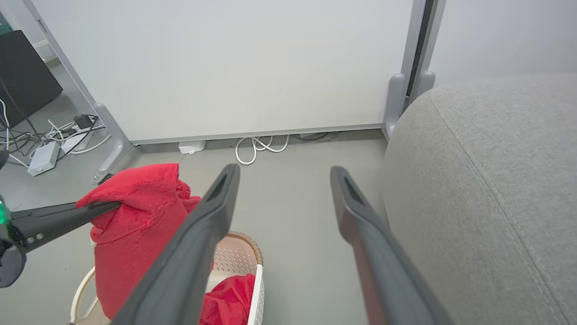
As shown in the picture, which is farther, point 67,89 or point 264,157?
point 67,89

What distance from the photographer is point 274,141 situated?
866 mm

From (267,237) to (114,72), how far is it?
66.8 centimetres

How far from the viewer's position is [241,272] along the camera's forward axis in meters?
0.472

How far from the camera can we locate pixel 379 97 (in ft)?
2.242

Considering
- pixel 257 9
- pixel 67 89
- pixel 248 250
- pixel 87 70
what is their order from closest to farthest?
pixel 248 250 → pixel 257 9 → pixel 87 70 → pixel 67 89

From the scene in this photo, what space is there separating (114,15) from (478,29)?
3.025 feet

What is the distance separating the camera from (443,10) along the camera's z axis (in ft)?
1.707

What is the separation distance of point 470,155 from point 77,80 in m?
1.013

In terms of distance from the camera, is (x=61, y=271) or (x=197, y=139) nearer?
(x=61, y=271)

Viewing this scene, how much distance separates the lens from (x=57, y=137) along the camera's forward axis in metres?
1.068

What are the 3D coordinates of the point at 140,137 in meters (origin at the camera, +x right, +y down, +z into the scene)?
(-0.556, -0.095, 0.843)

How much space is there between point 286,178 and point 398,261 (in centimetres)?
66.3

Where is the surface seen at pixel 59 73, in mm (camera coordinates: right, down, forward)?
(-2121, -820, 1986)

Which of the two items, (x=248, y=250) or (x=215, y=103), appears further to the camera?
(x=215, y=103)

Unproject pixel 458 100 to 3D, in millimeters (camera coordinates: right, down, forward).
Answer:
(239, -87, 316)

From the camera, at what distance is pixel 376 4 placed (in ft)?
1.713

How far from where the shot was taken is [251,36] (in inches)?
23.08

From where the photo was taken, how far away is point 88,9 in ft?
1.819

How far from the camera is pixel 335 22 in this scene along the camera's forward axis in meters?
0.554

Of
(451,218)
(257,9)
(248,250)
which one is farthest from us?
(257,9)

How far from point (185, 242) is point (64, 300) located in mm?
740

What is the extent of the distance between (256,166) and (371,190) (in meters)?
0.374
